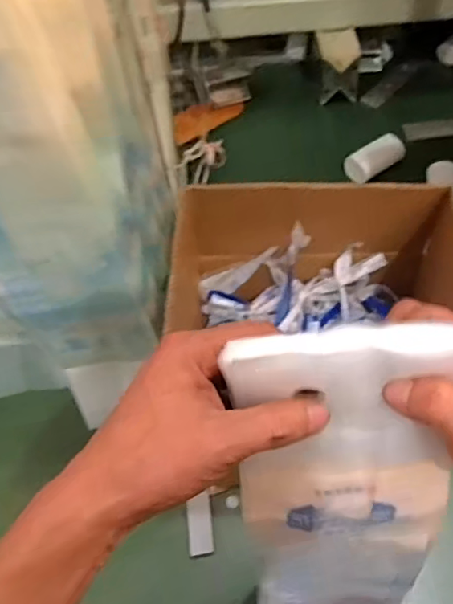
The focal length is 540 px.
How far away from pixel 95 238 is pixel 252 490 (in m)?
0.268

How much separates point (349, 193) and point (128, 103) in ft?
0.943

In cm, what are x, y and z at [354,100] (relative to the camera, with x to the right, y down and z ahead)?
(33.4, -49.9, 142.3)

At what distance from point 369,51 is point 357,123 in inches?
11.34

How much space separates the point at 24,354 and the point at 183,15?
3.176 feet

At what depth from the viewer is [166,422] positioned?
252mm

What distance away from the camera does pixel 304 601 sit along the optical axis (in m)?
0.539

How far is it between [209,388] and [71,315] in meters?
0.336

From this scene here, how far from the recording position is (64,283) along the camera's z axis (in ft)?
1.759

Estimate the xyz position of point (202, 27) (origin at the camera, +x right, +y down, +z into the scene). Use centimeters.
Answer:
(-4.4, -62.5, 138.3)

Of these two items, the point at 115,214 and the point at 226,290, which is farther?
the point at 226,290

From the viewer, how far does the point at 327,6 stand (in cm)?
139.7

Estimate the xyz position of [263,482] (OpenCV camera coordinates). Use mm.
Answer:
(23, 110, 313)

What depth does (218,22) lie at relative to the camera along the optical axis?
4.575 ft

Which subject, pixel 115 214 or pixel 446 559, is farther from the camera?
pixel 446 559

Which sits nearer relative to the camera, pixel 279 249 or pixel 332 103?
pixel 279 249

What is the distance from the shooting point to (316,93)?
1.462 meters

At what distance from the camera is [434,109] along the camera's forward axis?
142.4cm

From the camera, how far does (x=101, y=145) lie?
19.01 inches

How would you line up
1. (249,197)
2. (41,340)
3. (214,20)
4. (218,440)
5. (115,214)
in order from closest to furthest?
(218,440) → (115,214) → (41,340) → (249,197) → (214,20)

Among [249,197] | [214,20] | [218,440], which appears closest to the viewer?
[218,440]

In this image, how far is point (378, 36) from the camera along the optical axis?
60.66 inches

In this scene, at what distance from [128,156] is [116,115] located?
42mm
